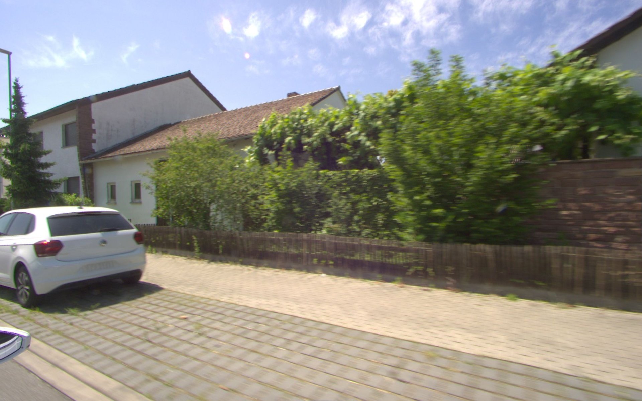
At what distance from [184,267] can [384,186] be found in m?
4.91

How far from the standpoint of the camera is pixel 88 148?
56.1 ft

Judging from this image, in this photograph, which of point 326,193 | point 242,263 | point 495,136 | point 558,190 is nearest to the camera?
point 495,136

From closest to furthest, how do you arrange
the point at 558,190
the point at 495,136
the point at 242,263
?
the point at 495,136 → the point at 558,190 → the point at 242,263

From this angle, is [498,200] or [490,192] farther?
[498,200]

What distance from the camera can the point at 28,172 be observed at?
46.1ft

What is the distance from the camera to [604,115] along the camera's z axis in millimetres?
5908

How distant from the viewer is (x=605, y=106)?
569 cm

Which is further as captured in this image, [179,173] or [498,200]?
[179,173]

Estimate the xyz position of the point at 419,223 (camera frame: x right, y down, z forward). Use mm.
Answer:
(1799, 303, 6018)

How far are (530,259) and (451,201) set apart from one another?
1.73 metres

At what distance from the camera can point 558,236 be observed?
608 cm

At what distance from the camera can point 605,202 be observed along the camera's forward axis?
18.9 ft

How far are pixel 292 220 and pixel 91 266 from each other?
394cm

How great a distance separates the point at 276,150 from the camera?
1012 cm

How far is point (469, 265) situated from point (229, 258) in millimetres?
5480

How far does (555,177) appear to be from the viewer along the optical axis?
240 inches

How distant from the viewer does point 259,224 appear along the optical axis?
9645 millimetres

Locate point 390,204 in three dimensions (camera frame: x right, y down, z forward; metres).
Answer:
(1.62, -0.05, 7.71)

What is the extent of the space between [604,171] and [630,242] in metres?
1.23

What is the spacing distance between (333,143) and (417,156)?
3736 mm

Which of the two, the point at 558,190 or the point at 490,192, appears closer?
the point at 490,192

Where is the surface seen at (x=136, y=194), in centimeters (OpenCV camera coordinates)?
(-875, -54, 1556)
